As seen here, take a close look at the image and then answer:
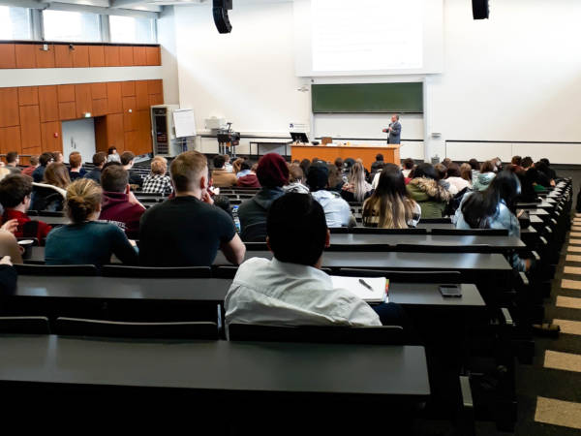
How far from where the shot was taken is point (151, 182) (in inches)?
311

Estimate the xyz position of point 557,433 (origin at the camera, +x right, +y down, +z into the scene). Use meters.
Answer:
(1.31, 1.06, 3.15)

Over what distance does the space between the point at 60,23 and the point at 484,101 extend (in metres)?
10.1

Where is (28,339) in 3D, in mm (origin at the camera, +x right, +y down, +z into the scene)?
(-880, 408, 2156)

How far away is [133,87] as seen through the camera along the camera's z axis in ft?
56.1

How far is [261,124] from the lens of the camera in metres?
17.4

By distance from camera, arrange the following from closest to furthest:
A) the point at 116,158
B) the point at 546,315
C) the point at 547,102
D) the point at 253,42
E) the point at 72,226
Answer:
the point at 72,226 → the point at 546,315 → the point at 116,158 → the point at 547,102 → the point at 253,42

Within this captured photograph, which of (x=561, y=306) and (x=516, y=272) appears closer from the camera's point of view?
(x=516, y=272)

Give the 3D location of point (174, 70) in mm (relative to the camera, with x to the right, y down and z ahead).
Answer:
(-3290, -4199, 18250)

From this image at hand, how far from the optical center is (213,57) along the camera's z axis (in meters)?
17.8

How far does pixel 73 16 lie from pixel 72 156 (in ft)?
27.4

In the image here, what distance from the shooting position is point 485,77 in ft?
49.0

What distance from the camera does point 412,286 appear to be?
269cm

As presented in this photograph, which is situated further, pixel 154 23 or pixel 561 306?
pixel 154 23

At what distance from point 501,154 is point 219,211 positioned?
12936mm

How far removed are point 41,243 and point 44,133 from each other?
36.0 ft

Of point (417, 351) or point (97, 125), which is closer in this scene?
point (417, 351)

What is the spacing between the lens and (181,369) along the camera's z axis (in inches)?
74.4

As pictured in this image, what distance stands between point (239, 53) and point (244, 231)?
13.8 meters

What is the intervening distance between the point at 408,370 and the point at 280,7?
16.0m

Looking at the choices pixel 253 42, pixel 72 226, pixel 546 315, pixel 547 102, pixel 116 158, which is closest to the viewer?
pixel 72 226

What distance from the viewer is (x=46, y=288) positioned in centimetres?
280

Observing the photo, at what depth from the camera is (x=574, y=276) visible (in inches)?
245
